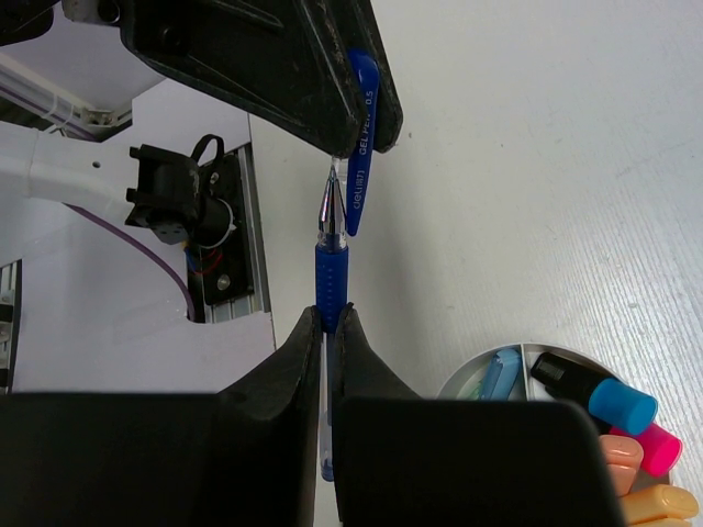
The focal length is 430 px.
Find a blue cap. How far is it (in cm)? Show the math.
Position in the image: (616, 403)
Opposite edges: (613, 425), (632, 387)
Apparent size = √((632 - 613)² + (425 - 387)²) = 42 px
Physical size ≈ 2.6 cm
Depth = focal length × physical size / apparent size = 430 × 2.6 / 42 = 26.6 cm
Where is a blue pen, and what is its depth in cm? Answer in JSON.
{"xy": [365, 66], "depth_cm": 11.3}
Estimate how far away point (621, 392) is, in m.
0.26
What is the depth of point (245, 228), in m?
0.54
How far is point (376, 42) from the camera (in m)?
0.12
